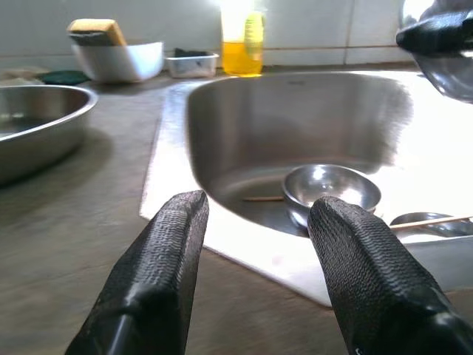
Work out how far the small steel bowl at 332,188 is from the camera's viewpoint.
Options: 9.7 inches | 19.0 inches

19.0 inches

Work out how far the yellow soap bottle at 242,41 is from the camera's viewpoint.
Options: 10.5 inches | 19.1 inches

19.1 inches

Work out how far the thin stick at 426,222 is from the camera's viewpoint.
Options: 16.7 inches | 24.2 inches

16.7 inches

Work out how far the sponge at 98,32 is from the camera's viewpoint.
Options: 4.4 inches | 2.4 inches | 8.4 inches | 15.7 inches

15.7 inches

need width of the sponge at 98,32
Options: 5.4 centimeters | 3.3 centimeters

3.3 centimeters

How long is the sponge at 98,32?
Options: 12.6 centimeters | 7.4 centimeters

7.4 centimeters

